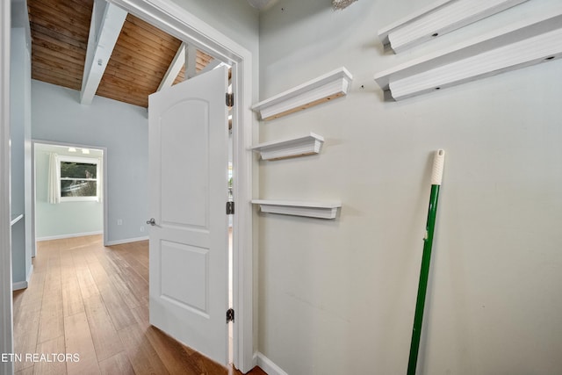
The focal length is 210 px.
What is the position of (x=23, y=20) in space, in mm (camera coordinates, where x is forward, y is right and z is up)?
(2379, -2859, 1851)

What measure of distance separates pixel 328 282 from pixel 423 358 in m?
0.44

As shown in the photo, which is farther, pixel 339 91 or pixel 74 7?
pixel 74 7

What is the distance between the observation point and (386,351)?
0.92 metres

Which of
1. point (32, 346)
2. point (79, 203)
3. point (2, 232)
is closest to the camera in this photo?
point (2, 232)

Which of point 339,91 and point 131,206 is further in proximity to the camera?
point 131,206

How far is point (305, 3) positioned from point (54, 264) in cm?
469

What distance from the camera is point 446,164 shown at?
77cm

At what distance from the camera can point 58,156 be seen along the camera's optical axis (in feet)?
16.5

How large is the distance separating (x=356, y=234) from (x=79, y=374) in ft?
6.31

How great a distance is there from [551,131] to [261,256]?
1.37m

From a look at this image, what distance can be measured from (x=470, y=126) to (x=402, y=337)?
0.84 meters

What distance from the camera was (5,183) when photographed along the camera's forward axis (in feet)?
2.20

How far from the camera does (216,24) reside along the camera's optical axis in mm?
1195

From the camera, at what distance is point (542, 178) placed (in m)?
0.62

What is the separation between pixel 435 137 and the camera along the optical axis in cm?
80

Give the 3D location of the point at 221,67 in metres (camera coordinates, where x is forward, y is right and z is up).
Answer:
(1.39, -0.38, 0.78)

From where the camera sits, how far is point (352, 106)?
1.00 m

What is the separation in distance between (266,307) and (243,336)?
0.72ft

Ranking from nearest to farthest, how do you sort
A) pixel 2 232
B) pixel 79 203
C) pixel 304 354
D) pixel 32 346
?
pixel 2 232 < pixel 304 354 < pixel 32 346 < pixel 79 203

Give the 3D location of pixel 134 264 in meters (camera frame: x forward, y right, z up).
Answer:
(3.28, -2.24, -1.18)

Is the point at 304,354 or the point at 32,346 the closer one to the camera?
the point at 304,354

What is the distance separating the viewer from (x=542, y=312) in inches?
24.8
